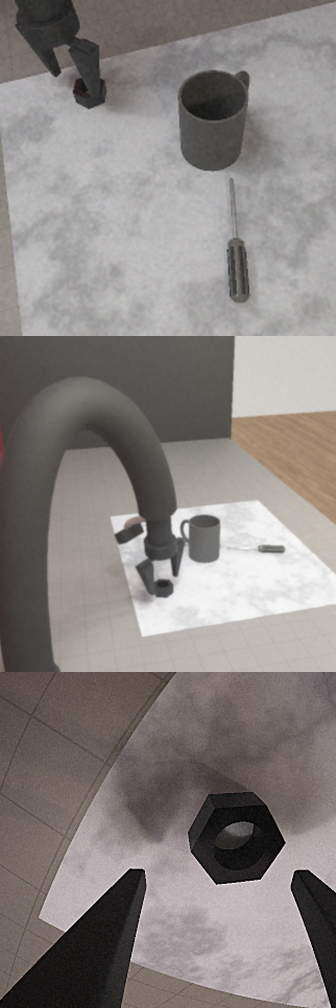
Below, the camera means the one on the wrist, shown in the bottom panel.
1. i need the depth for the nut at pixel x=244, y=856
12.4 centimetres.
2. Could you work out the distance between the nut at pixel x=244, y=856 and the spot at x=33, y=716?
12.7 centimetres.
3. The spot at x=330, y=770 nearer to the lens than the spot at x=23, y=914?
Yep.
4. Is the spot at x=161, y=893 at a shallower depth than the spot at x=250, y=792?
Nope.
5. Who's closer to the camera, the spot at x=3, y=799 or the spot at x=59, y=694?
The spot at x=59, y=694.
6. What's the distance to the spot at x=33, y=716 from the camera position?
10.4 centimetres.
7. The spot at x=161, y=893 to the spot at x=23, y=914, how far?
10.4 centimetres.
